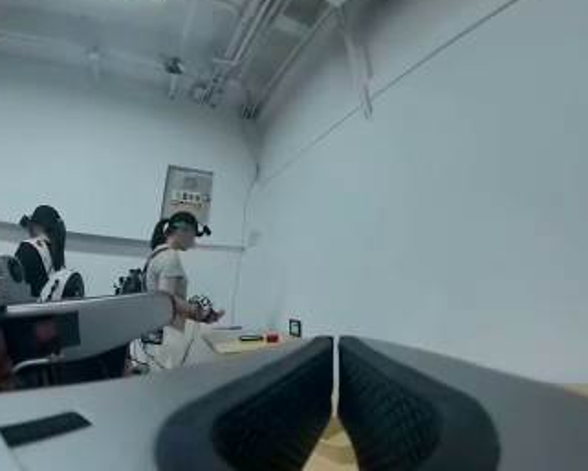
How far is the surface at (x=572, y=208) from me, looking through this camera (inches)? 23.5 in
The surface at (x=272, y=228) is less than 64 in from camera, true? no
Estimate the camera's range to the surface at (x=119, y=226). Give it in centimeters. 247.5 cm
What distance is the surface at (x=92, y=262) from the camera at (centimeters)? 239.7 cm
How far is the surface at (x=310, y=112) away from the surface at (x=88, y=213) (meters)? 2.234 m
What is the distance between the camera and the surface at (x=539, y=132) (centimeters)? 67.6 cm
